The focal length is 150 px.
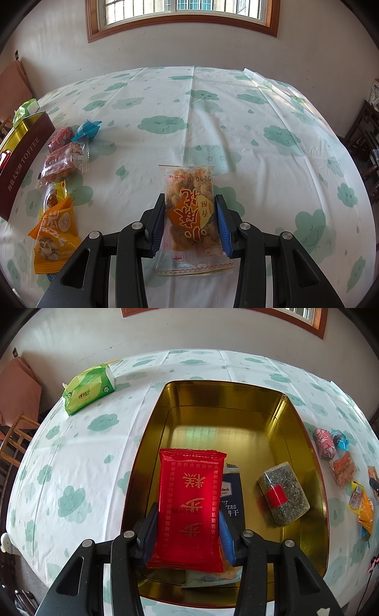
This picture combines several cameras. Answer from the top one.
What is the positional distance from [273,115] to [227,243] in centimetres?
25.3

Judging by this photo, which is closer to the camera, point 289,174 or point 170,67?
point 289,174

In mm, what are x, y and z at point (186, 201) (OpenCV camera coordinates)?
(-3, 31, 109)

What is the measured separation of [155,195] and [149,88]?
0.27m

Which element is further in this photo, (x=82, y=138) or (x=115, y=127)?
(x=115, y=127)

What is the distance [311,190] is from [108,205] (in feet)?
0.77

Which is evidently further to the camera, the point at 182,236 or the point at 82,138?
the point at 82,138

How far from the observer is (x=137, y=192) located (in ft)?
0.45

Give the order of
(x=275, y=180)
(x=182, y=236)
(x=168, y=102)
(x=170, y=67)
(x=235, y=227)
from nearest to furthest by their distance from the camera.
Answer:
(x=235, y=227), (x=182, y=236), (x=275, y=180), (x=168, y=102), (x=170, y=67)

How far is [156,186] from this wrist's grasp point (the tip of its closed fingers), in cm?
3.8

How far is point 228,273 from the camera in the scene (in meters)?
0.09

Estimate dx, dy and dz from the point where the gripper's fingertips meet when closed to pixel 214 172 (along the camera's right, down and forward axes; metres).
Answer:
(0.025, -0.024, 0.024)

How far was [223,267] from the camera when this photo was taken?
0.09m

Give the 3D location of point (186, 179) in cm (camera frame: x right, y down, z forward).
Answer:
(-0.3, 1.5, 12.2)

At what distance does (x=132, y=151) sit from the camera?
172 mm

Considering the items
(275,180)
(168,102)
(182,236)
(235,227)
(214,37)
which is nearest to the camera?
(235,227)

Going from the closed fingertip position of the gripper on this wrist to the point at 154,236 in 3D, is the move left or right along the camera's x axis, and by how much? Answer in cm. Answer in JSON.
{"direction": "left", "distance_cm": 2.1}

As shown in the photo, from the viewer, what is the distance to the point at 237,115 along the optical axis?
0.745 ft

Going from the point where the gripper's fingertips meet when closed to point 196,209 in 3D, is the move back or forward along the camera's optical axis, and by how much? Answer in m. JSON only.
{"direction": "back", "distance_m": 0.024}

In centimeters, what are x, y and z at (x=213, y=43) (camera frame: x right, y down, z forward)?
(16.9, -85.0, 79.8)

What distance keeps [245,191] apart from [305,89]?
1430mm

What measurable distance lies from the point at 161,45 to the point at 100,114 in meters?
0.98

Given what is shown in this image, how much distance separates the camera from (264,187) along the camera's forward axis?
0.463ft

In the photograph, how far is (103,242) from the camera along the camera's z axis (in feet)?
0.20

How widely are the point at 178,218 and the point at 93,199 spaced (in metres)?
0.10

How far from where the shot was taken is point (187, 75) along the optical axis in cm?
36.2

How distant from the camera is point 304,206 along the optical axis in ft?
0.40
